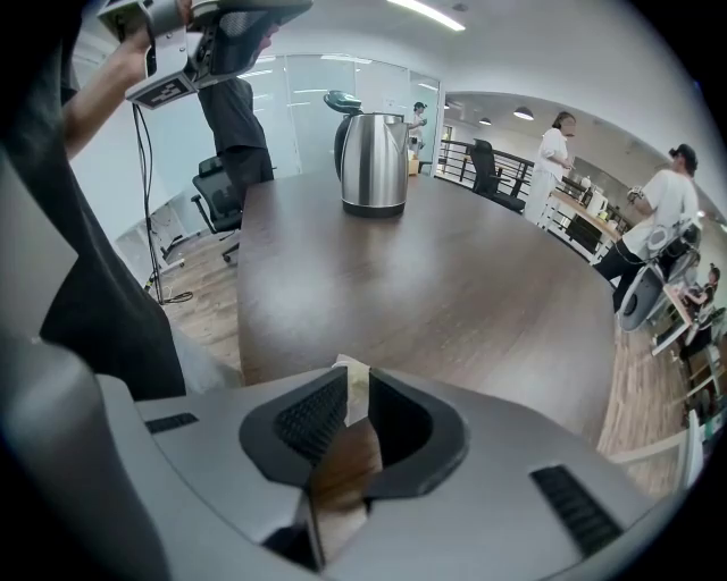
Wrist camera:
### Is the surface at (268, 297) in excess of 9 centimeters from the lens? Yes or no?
Yes

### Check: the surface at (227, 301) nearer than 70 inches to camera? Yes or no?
Yes

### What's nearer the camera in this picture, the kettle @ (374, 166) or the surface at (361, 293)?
surface at (361, 293)

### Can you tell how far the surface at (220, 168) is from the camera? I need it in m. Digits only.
1.286

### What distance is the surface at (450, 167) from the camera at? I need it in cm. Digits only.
373.4

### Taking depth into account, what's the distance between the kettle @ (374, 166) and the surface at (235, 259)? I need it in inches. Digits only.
74.4

